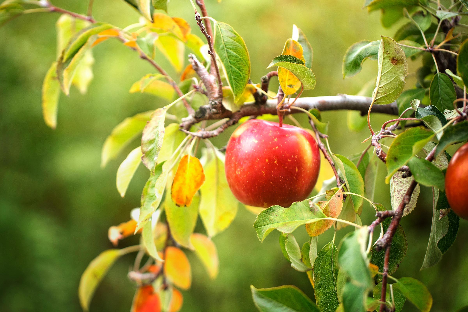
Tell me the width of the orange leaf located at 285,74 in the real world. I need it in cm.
1.9 cm or so.
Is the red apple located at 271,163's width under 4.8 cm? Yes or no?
No
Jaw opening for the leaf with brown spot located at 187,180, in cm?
Looks like 2.2 cm.
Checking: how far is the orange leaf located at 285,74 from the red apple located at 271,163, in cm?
My estimate is 7.0 cm.
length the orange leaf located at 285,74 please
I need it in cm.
About 4.1 cm.
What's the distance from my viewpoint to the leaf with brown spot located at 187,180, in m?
The depth is 0.314 m.
